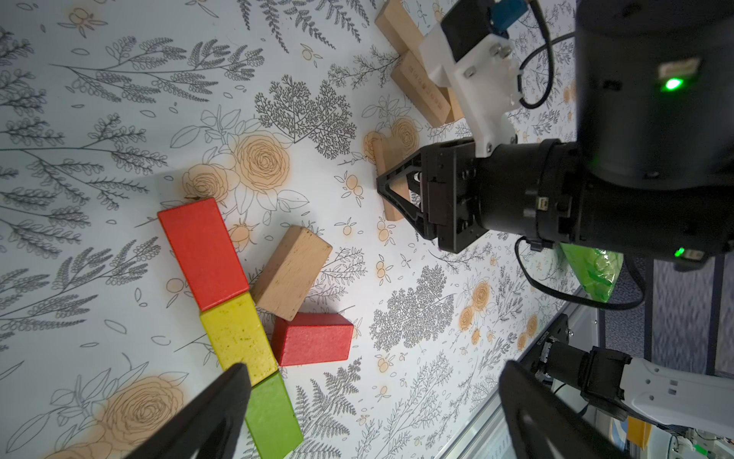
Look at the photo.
- Give me the in-plane correction for aiming the gripper at the red block at (195, 228). Report lengths in mm.
- Left: 102 millimetres, up: 20 millimetres.
- do i go right to grab the yellow block at (233, 326)?
- Nope.
- how far ahead along the gripper direction is the bare wooden block at (409, 75)
Report lengths in mm.
- 226 millimetres.
- Shift needed to aim at the bare wooden block at (409, 75), excluding any forward motion? Report lengths in mm.
- Right: 38 millimetres, up: 99 millimetres.
- How big is the sideways gap from the hand to the thick block at (271, 419), and which way? Report lengths in mm.
- Left: 70 millimetres.
- How far is the yellow block at (233, 326) beyond where the jaws currently end, along the gripper axis? Report lengths in mm.
- 58 millimetres.
- What advance is still needed to bring the fingertips level with the red block at (195, 228)? Report lengths in mm.
- 72 millimetres.
